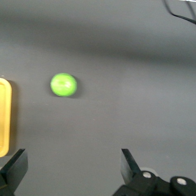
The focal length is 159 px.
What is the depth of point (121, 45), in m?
0.504
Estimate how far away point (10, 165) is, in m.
0.121
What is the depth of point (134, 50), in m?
0.506
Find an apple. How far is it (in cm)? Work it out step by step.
Position in the image: (64, 84)
Edges: (50, 84), (77, 84)
Apparent span = 77 - 50 = 27 px
True span ≈ 7.9 cm
Distance from the camera = focal length * true span / apparent span = 159 * 7.9 / 27 = 46.5 cm
